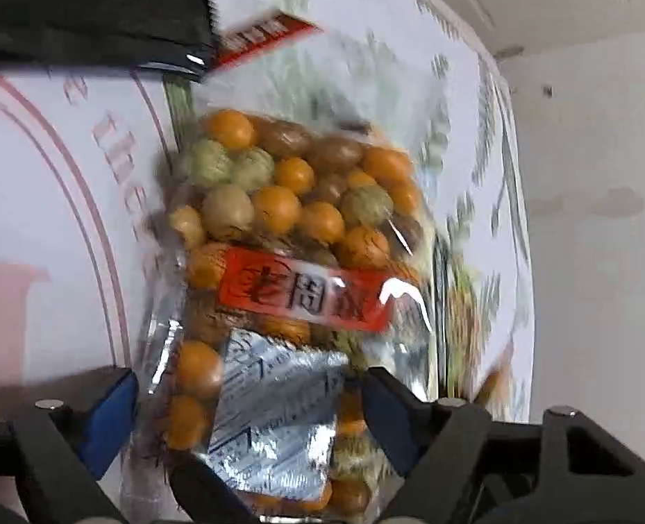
- The spot at (609, 277) is less than 63 centimetres from camera, true?
- nope
- Tell me: the spot at (195, 10) or the spot at (617, 28), which is nearer the camera?
- the spot at (195, 10)
- Can you tell how far the spot at (127, 483) is from the camera?
- ~13.5 centimetres
- the spot at (558, 149) or the spot at (515, 289) nearer to camera
- the spot at (515, 289)
- Range to the spot at (394, 218)?
- ~17.2 centimetres
- Give me the direct distance from the spot at (394, 218) to the spot at (195, 10).
- ~9.7 centimetres
